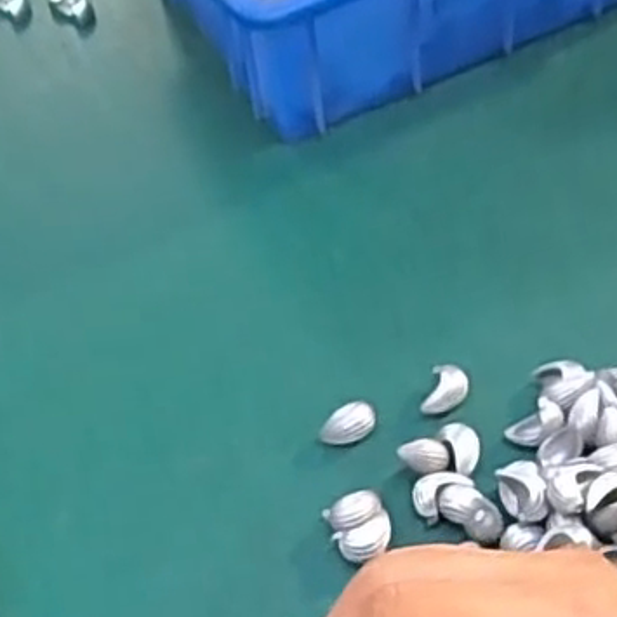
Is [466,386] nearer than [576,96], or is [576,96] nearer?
[466,386]

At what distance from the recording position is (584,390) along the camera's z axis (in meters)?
0.349

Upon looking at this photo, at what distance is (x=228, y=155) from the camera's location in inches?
18.33

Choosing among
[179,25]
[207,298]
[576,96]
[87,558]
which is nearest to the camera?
[87,558]

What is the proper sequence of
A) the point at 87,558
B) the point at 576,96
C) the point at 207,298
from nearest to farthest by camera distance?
the point at 87,558 < the point at 207,298 < the point at 576,96

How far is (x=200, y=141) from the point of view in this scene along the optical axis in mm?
473

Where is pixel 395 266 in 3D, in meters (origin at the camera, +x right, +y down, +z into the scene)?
(0.034, -0.016, 0.415)

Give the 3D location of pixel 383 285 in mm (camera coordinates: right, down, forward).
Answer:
(29, -8, 408)

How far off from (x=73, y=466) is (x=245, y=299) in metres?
0.093

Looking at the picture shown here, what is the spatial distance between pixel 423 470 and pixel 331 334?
75mm

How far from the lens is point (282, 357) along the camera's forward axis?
0.392m

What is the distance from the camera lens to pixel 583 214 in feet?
1.372

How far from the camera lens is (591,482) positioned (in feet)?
1.023

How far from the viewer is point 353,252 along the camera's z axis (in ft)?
1.383

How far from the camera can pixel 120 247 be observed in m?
0.440

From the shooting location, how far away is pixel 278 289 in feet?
1.362

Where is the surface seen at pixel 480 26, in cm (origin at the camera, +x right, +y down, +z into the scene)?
(7.4, -11.9, 46.3)

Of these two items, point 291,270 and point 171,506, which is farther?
point 291,270

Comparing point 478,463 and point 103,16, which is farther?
point 103,16

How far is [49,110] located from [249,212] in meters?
0.121

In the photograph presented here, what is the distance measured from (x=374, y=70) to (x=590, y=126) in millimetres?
93

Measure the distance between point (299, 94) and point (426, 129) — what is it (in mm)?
58

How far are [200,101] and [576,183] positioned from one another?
172 millimetres
